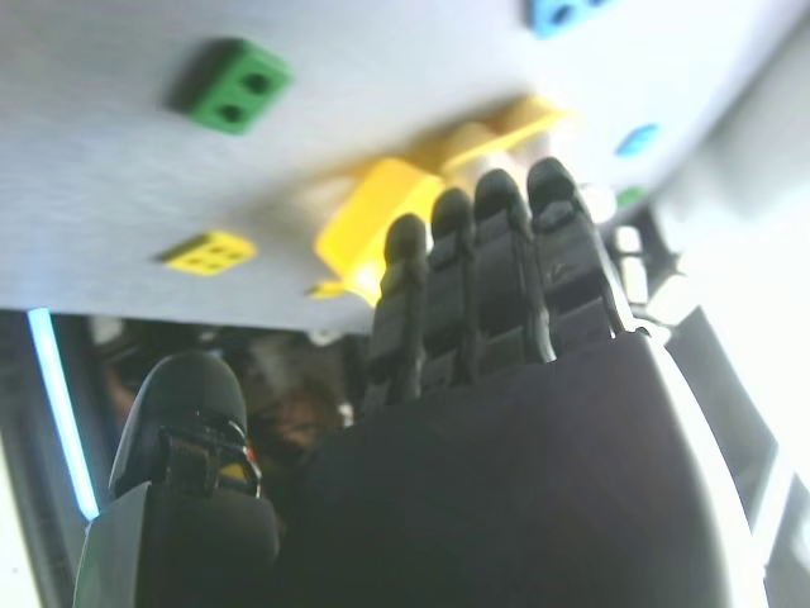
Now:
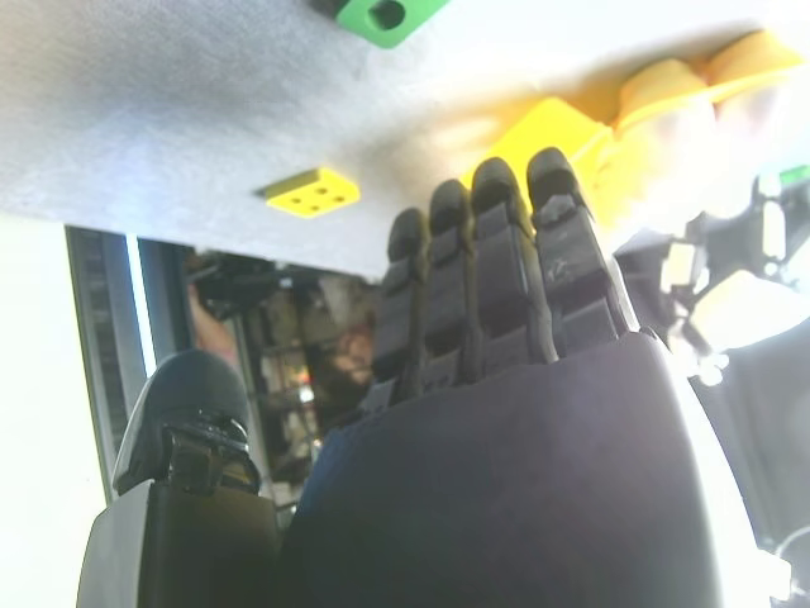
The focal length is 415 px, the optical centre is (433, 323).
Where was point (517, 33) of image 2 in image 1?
[341, 115]
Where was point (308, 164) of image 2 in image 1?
[198, 228]
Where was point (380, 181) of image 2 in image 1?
[269, 237]
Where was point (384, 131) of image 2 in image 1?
[258, 195]
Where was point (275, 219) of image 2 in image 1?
[179, 281]
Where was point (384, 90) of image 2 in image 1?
[248, 165]
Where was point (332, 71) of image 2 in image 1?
[201, 155]
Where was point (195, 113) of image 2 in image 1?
[91, 197]
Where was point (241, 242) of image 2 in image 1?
[150, 307]
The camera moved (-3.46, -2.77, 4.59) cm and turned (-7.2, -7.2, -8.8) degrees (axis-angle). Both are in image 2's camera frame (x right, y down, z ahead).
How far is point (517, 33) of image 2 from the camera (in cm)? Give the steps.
Match in image 1: (341, 115)
Lens distortion: small
Corrected for the turn = (341, 115) rotated by (7.2, 7.2, 8.8) degrees = (428, 40)
Parallax in x = 428 − 517 = -89 px
Pixels from centre = 428 − 433 = -5 px
Depth = (focal length × move right − pixels from centre × move ahead) / parallax = (415 × (-3.46) − (-5) × 4.59) / (-89) = (-1435.9 − (-22.95)) / (-89) = -1412.95 / (-89) = 15.9 cm
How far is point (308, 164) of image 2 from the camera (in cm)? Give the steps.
Match in image 1: (198, 228)
Lens distortion: small
Corrected for the turn = (198, 228) rotated by (7.2, 7.2, 8.8) degrees = (275, 148)
Parallax in x = 275 − 308 = -33 px
Pixels from centre = 275 − 433 = -158 px
Depth = (focal length × move right − pixels from centre × move ahead) / parallax = (415 × (-3.46) − (-158) × 4.59) / (-33) = (-1435.9 − (-725.22)) / (-33) = -710.68 / (-33) = 21.5 cm
